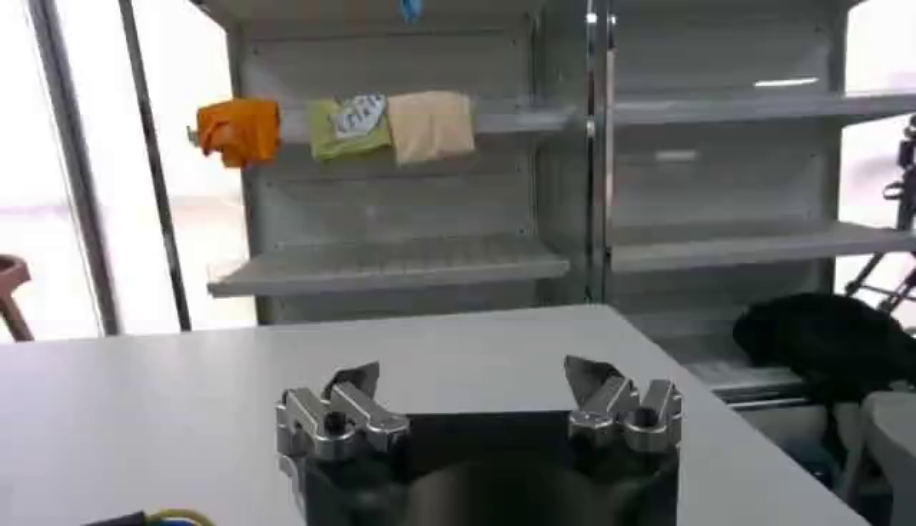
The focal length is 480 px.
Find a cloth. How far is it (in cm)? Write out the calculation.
Pixel: (236, 123)
Edges: (198, 132), (278, 132)
Span in pixels = 278 - 198 = 80 px
True span ≈ 18.6 cm
Depth = focal length * true span / span in pixels = 480 * 18.6 / 80 = 111.6 cm
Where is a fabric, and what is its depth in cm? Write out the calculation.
Pixel: (348, 123)
Edges: (310, 131), (387, 124)
Span in pixels = sqrt((387 - 310)^2 + (131 - 124)^2) = 77 px
True span ≈ 17.9 cm
Depth = focal length * true span / span in pixels = 480 * 17.9 / 77 = 111.6 cm
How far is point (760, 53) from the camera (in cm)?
150.4
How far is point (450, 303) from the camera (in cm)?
155.3
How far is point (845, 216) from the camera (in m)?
1.592
